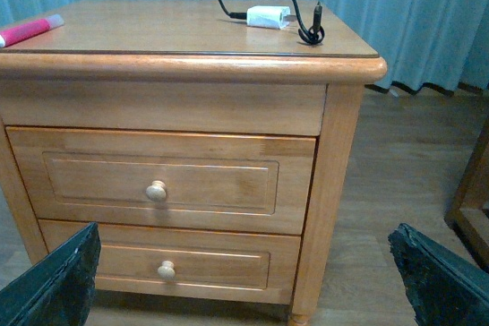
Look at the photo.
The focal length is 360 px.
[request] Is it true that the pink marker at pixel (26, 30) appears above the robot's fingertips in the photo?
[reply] Yep.
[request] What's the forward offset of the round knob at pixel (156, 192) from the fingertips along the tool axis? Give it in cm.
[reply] Around 27.0 centimeters to go.
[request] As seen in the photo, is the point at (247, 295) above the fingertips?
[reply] Nope.
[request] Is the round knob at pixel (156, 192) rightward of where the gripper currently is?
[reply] nope
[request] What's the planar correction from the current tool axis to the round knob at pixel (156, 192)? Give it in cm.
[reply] It's 7.5 centimeters left and 18.6 centimeters down.
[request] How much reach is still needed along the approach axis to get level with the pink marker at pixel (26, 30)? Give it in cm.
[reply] 35.2 centimeters or so.
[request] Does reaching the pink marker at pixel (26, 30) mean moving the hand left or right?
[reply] Looks like left.
